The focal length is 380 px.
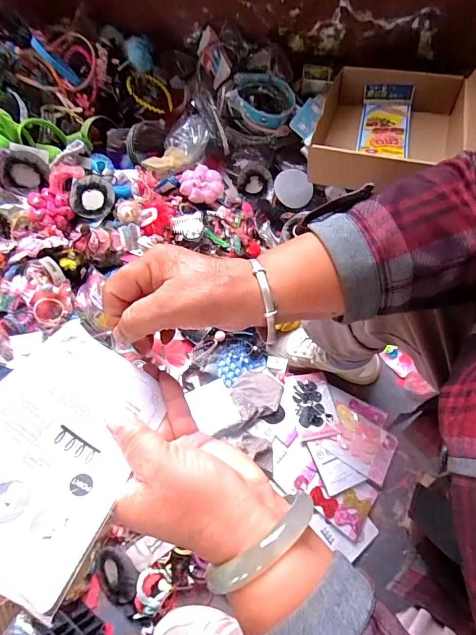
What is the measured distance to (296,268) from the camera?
0.258m

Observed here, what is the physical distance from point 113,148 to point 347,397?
2.864ft

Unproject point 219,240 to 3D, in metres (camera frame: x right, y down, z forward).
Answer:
(-0.041, -0.180, 0.879)

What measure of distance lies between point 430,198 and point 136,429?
0.261 m

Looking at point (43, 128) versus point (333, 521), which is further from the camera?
point (43, 128)

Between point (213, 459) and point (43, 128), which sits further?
point (43, 128)

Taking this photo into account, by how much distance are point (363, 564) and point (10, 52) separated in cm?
129.7

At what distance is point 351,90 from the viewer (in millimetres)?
886

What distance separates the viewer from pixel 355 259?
26.0 cm

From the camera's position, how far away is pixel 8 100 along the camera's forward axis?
0.892 meters

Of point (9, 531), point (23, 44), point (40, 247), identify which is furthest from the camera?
point (23, 44)

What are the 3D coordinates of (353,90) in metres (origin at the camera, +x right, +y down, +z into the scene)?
(0.277, -0.545, 0.886)

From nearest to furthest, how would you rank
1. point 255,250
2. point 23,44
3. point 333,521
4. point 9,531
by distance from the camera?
point 9,531, point 333,521, point 255,250, point 23,44

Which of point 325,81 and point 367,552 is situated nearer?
point 367,552

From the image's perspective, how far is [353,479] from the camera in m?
0.679

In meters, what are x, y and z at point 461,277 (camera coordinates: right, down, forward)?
(0.171, -0.030, 0.279)

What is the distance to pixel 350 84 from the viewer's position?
882 millimetres

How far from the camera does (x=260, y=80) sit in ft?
3.041

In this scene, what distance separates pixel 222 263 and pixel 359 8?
1.193m

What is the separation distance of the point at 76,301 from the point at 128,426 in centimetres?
58.2

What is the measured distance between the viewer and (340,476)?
67.7 centimetres

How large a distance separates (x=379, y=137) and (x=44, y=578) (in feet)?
3.002

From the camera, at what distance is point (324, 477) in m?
0.672
